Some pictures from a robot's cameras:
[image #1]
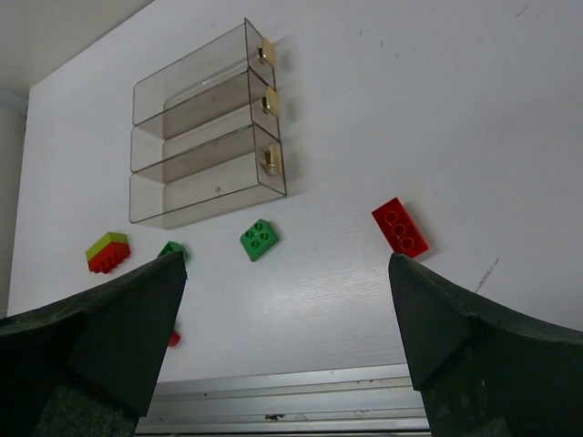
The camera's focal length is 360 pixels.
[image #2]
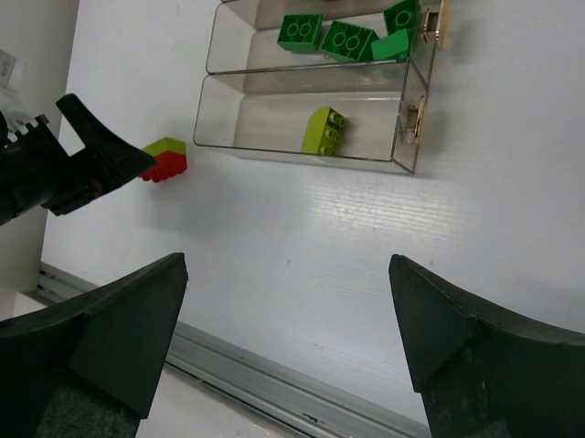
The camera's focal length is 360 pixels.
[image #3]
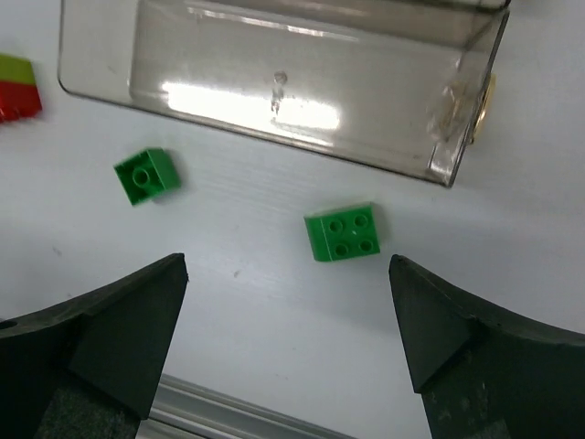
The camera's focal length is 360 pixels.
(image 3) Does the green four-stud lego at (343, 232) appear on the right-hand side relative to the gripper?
yes
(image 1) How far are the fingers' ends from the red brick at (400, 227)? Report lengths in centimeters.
24.5
